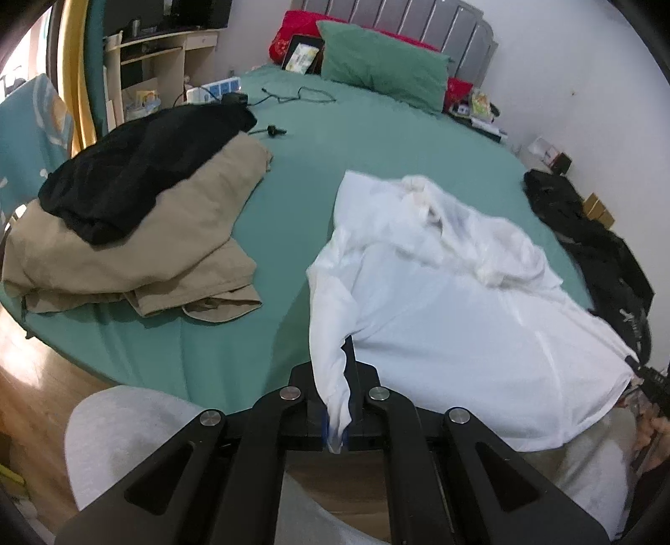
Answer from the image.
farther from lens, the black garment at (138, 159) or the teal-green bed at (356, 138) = teal-green bed
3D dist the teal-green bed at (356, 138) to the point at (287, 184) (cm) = 29
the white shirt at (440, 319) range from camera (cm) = 20
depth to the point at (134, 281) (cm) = 17
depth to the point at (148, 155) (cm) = 23
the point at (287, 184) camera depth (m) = 0.38
